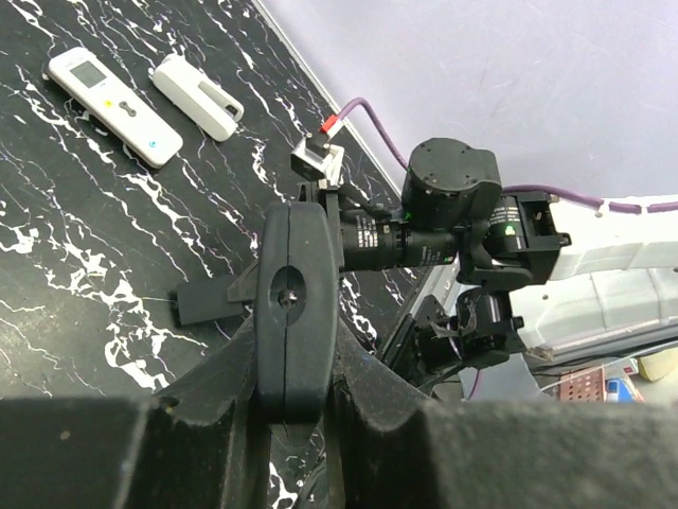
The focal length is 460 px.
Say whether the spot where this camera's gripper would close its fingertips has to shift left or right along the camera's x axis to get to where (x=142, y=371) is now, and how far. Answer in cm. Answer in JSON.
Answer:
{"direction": "left", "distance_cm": 14.5}

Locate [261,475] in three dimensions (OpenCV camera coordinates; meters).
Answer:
(-0.015, 0.043, 0.088)

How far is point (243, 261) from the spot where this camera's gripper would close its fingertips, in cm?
34.6

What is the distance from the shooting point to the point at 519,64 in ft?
2.213

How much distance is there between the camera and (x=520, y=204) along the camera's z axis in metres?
0.412

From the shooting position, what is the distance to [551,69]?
663 mm

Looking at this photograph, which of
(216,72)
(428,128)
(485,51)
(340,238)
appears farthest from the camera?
(428,128)

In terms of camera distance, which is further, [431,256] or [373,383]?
[431,256]

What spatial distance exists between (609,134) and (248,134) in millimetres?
506

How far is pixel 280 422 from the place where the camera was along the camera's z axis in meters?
0.081

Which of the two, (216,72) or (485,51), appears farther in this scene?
(485,51)

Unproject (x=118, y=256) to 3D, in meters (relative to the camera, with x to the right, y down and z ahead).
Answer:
(-0.192, 0.001, 0.384)

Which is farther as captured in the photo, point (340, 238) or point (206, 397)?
point (340, 238)

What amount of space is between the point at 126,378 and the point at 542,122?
0.655 meters

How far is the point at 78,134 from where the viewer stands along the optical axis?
0.404m

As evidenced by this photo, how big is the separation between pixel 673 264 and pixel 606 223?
0.258ft

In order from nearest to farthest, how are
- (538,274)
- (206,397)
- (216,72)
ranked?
1. (206,397)
2. (538,274)
3. (216,72)

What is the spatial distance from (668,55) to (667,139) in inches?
4.28

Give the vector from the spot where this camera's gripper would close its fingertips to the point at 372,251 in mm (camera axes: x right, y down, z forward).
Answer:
(42, -21, 250)

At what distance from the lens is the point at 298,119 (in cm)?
66.9

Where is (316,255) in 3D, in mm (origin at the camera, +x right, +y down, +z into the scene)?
(-4, 0, 82)

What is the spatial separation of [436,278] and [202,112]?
44.4 cm

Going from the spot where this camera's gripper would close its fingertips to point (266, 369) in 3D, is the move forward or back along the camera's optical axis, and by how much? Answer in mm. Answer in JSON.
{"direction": "back", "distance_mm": 71}

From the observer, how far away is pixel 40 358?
31.0 cm

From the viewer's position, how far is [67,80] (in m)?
0.396

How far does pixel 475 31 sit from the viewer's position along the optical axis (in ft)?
2.220
